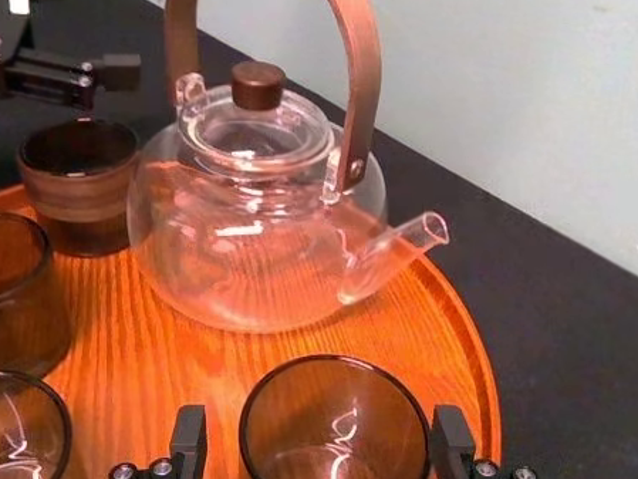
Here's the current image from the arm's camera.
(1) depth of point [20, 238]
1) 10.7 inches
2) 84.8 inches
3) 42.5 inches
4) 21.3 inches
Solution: 1) 10.7 inches
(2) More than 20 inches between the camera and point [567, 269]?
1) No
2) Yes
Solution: 1) No
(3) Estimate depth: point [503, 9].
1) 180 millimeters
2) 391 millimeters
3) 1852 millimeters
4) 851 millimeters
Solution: 2) 391 millimeters
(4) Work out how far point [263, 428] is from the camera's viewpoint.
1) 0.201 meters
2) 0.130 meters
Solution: 1) 0.201 meters
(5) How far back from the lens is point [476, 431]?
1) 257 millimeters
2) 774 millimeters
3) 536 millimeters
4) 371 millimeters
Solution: 1) 257 millimeters
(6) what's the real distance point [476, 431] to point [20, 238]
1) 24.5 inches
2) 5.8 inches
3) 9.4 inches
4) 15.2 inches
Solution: 3) 9.4 inches
